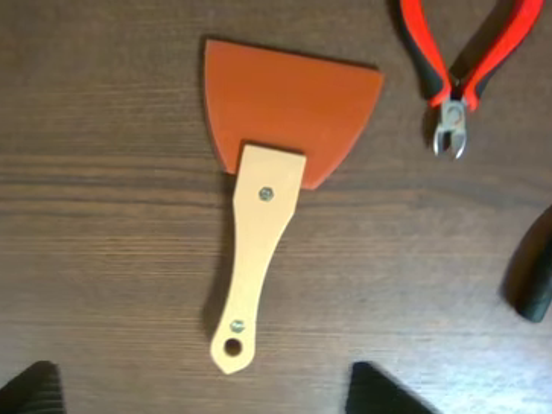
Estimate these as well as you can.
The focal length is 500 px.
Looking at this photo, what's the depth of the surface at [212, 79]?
10.8in

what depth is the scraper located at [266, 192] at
10.6in

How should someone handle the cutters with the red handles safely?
Hold them by the handles and keep fingers away from the cutting jaws.

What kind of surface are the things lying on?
A brown wood-grain surface

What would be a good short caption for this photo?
Scraper and red-handled cutters on a wooden surface

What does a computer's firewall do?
It monitors network traffic and blocks connections that its rules don't allow.

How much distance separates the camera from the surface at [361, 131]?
11.1in

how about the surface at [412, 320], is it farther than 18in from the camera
no

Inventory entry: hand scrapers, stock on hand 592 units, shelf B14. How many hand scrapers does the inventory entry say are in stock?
592 units

